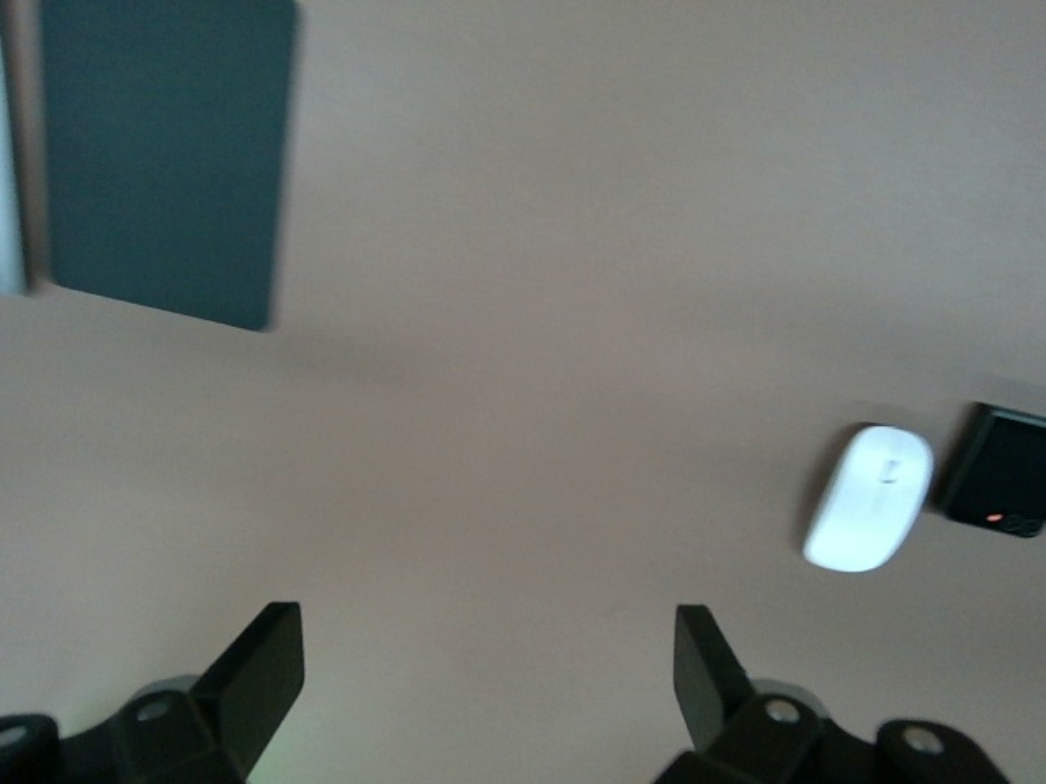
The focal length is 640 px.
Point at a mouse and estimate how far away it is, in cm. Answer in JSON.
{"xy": [876, 489], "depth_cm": 41.9}
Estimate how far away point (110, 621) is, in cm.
52.6
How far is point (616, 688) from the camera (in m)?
0.51
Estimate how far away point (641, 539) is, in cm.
46.9
